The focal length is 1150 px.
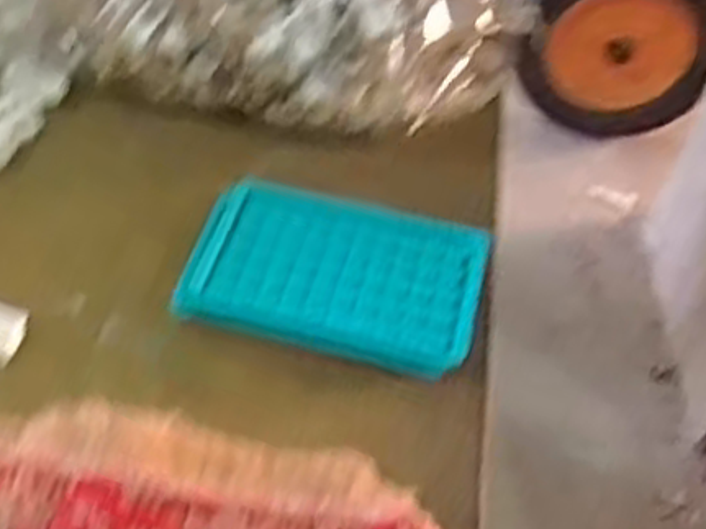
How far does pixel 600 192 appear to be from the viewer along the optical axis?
1.78 metres

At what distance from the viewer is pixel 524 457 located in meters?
1.36

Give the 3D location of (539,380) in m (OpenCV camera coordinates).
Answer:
(0.226, 0.144, 1.460)

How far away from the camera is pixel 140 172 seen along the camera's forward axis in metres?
0.66

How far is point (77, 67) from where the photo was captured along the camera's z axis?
640 mm

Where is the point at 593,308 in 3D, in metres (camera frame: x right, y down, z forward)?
(0.341, 0.064, 1.717)

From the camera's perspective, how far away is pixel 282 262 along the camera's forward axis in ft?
1.84

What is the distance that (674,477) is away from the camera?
4.693ft

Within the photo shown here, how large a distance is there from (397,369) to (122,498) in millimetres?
148

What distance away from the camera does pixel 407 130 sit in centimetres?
64.3

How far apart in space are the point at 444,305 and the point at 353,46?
0.513 feet

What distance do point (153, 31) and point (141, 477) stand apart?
279 millimetres

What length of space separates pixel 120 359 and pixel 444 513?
6.22 inches

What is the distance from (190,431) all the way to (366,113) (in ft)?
0.78

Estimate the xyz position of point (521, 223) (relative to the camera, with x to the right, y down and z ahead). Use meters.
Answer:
(0.244, -0.060, 1.753)

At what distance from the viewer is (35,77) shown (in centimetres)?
64.5

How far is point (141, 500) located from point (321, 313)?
135 mm

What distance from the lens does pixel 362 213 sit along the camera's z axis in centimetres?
58.5
